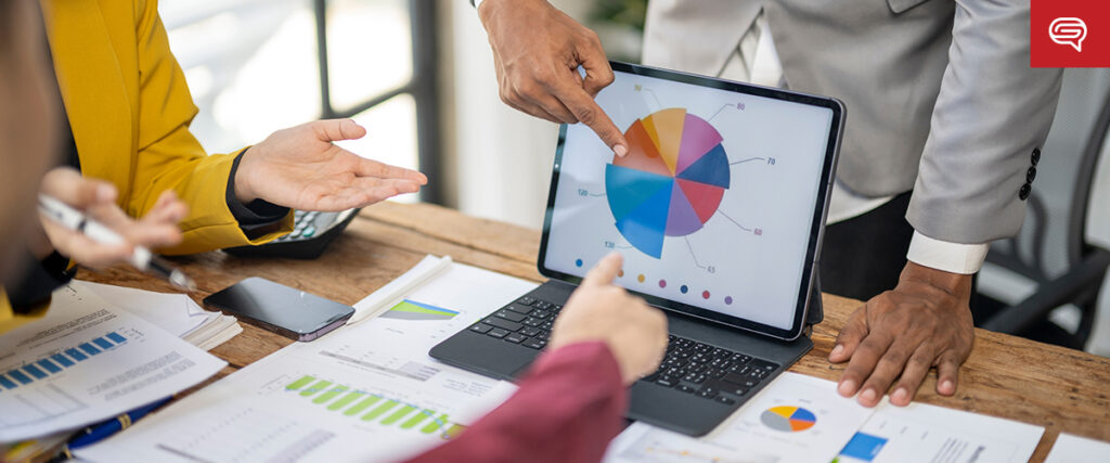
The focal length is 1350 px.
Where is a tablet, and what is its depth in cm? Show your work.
Location: (698, 195)
Endpoints: (552, 182), (827, 209)
Apparent span = √((827 − 552)² + (209 − 182)²) = 276 px
Real span ≈ 23.2 cm
Distance from the camera = focal length × real span ÷ apparent span = 1350 × 23.2 ÷ 276 = 113.5 cm
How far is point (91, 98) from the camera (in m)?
1.175
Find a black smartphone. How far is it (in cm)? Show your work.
Location: (281, 309)
Endpoints: (204, 297), (345, 321)
Apparent span = √((345 − 204)² + (321 − 297)²) = 143 px
Real span ≈ 12.4 cm
Distance from the camera = focal length × real span ÷ apparent span = 1350 × 12.4 ÷ 143 = 117.1 cm
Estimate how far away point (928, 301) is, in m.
1.146
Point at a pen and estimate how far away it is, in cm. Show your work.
Location: (112, 238)
Endpoints: (39, 198), (195, 287)
Apparent span = √((195 − 39)² + (287 − 198)²) = 180 px
Real span ≈ 11.8 cm
Distance from the camera = focal length × real span ÷ apparent span = 1350 × 11.8 ÷ 180 = 88.5 cm
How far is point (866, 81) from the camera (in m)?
1.285
